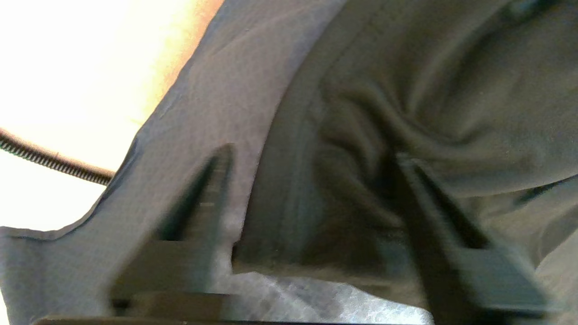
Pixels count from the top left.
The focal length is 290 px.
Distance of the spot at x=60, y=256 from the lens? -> Close to 9.9 inches.
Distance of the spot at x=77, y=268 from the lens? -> Close to 9.5 inches.
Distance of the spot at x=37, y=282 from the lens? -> Close to 9.4 inches.
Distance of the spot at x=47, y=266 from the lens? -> Close to 9.8 inches.
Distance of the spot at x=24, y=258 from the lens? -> Close to 9.7 inches.
